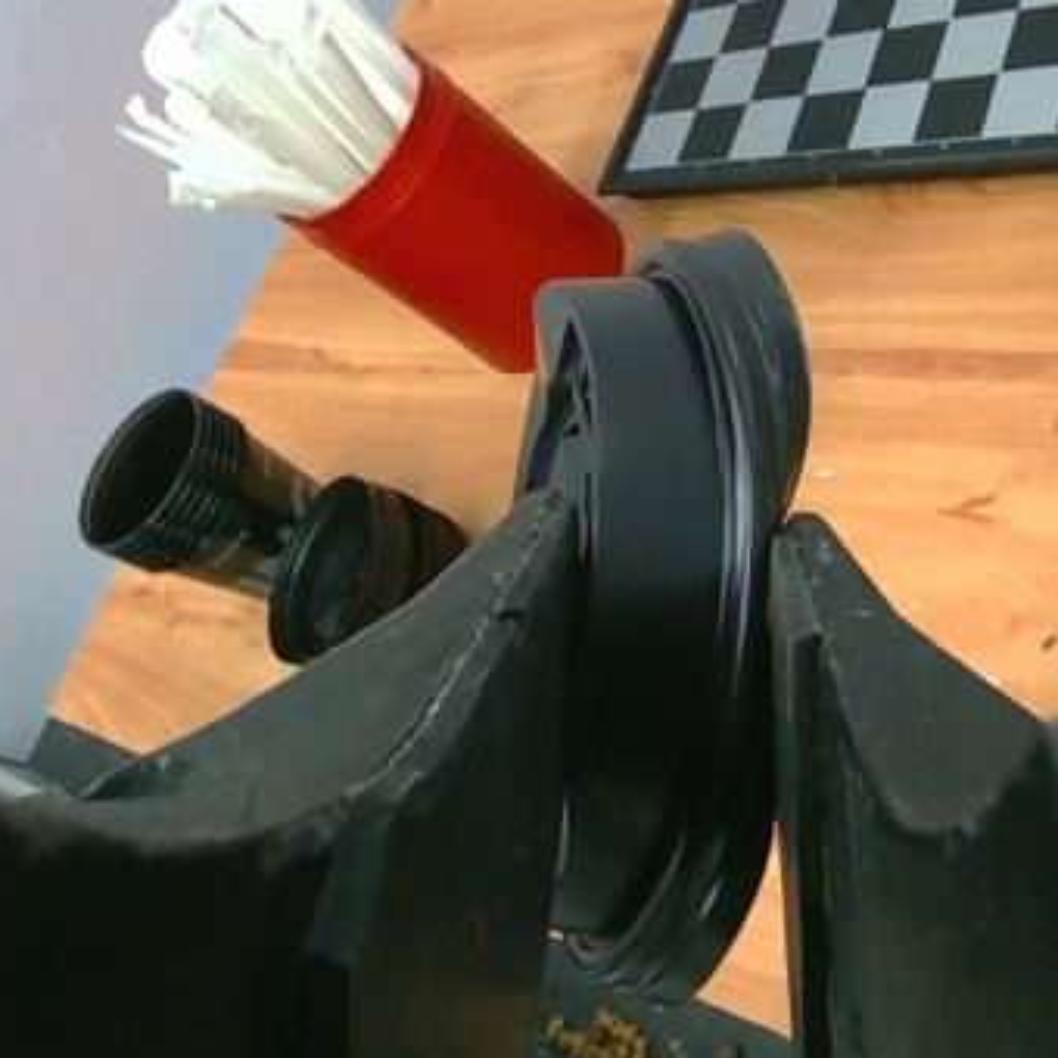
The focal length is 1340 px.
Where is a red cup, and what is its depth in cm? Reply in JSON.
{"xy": [468, 225], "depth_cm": 64.1}
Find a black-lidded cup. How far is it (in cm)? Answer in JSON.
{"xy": [191, 499], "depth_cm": 64.0}
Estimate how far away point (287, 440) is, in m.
0.82
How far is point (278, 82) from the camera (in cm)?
59.5
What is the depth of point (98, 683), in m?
0.82
